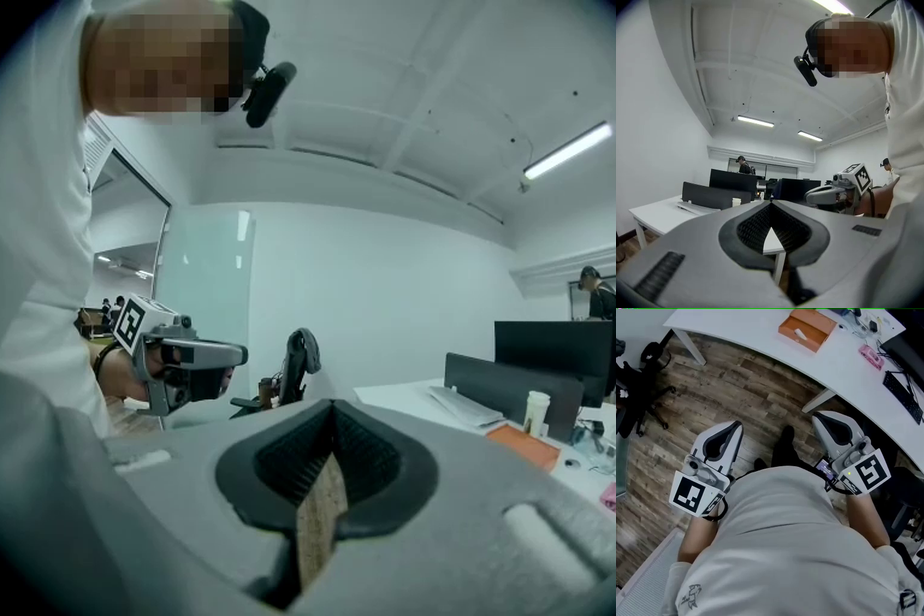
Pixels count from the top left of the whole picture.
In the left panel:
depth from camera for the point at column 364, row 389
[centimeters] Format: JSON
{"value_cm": 116.5}
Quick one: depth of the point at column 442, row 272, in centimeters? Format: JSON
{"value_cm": 199.5}
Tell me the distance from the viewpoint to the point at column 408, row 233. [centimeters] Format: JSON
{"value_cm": 203.4}
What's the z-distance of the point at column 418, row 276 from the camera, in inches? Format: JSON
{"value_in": 77.5}
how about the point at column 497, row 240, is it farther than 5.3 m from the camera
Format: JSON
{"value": false}
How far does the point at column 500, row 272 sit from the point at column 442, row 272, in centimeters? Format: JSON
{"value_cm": 157.9}
